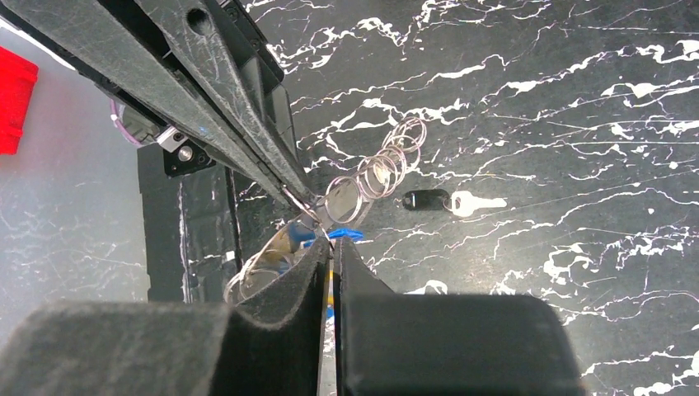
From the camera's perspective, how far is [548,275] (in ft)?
1.099

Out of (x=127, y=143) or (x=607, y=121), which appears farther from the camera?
(x=127, y=143)

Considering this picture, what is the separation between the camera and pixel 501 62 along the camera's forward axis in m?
0.388

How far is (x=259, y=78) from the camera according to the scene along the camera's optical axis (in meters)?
0.164

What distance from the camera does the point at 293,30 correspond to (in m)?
0.459

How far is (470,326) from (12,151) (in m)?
0.719

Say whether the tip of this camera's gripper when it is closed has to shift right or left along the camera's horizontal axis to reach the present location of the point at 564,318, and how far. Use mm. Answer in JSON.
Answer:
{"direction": "right", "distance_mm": 28}

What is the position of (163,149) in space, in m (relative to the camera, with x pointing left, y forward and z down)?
(0.242, 0.460, -0.067)

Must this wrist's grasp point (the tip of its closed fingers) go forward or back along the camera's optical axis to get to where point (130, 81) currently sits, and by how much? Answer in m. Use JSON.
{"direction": "back", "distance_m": 0.019}

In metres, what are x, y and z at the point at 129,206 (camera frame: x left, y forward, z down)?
(0.288, 0.462, 0.006)

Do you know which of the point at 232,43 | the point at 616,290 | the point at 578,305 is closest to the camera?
the point at 578,305

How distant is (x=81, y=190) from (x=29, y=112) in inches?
7.09

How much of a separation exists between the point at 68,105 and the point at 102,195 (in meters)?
0.167

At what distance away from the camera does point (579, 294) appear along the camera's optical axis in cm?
32.6

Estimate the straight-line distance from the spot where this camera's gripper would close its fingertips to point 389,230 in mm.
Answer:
234

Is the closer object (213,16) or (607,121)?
(213,16)

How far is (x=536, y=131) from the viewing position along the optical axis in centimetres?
36.4

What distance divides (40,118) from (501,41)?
65.2cm

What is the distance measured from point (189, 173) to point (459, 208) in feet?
1.085

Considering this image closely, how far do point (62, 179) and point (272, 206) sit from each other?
0.330 metres

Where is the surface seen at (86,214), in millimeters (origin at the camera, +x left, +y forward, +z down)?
(354, 476, 17)

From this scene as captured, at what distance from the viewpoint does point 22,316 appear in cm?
3.3

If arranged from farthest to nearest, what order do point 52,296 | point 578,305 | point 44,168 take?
point 44,168 > point 52,296 > point 578,305

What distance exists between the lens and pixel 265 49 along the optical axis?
0.180m

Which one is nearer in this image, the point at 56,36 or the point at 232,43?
the point at 56,36

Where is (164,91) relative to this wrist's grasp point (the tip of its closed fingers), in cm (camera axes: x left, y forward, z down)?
(6.2, -1.5, -5.9)

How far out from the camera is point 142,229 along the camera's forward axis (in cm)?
44.9
